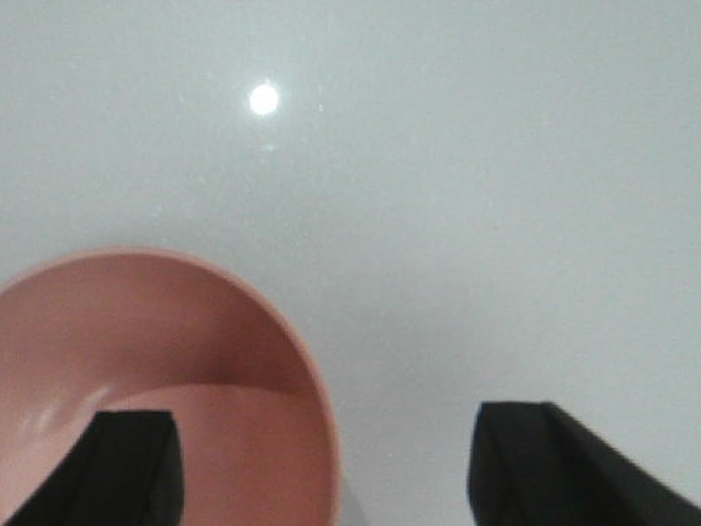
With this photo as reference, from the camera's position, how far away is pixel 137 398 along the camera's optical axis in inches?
9.54

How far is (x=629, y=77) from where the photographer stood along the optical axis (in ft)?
0.978

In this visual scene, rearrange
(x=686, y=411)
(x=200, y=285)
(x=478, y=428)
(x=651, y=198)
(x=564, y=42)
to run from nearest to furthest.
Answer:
(x=478, y=428) < (x=200, y=285) < (x=686, y=411) < (x=651, y=198) < (x=564, y=42)

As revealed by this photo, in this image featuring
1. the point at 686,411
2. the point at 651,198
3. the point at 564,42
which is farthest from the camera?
the point at 564,42

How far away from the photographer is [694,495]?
24.9cm

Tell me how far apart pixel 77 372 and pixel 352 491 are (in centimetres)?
10.4

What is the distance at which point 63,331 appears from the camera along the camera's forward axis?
0.220m

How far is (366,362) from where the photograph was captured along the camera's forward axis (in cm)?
26.4

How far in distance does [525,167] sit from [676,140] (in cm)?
6.0

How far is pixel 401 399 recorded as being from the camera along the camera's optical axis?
26.0 centimetres

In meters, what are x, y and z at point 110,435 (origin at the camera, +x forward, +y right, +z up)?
(0.099, -0.035, -0.025)

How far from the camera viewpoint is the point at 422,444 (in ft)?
0.836

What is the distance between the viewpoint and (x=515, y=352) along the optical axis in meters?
0.265

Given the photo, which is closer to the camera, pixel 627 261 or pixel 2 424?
pixel 2 424

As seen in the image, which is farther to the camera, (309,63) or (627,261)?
(309,63)

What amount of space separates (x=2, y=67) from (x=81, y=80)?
0.124ft

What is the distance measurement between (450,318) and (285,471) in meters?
0.087

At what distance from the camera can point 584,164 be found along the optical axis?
287 mm

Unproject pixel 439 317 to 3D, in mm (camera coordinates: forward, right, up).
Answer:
(269, 34, -21)

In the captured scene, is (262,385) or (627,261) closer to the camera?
(262,385)

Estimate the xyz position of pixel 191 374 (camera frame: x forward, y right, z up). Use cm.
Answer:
(23.9, -5.5, -3.8)

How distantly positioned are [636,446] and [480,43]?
6.75 inches

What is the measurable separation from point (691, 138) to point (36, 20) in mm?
285
